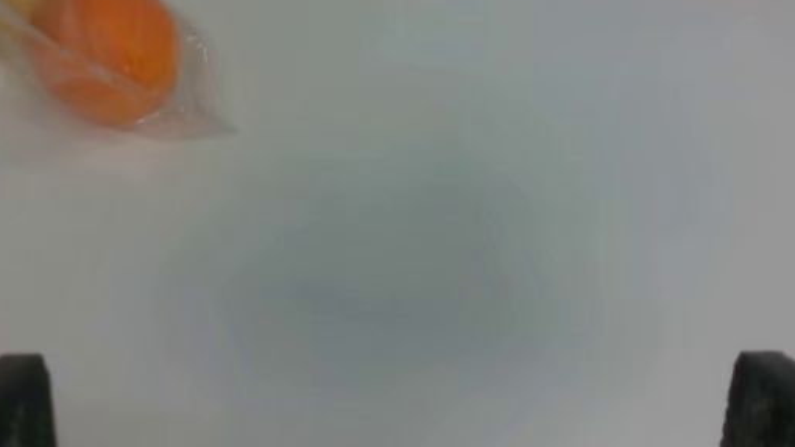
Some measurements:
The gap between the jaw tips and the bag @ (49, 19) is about 41.1 cm.
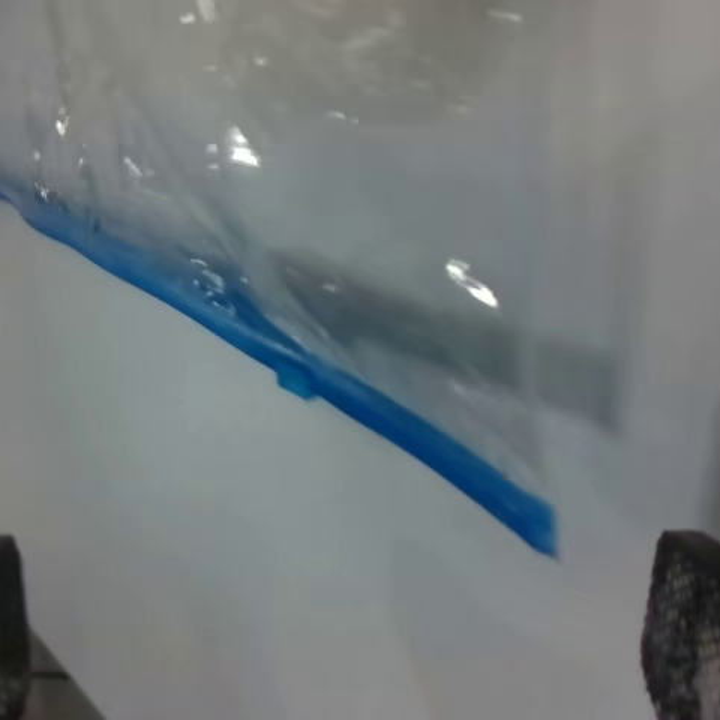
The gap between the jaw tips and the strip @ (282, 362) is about 7.8 cm.
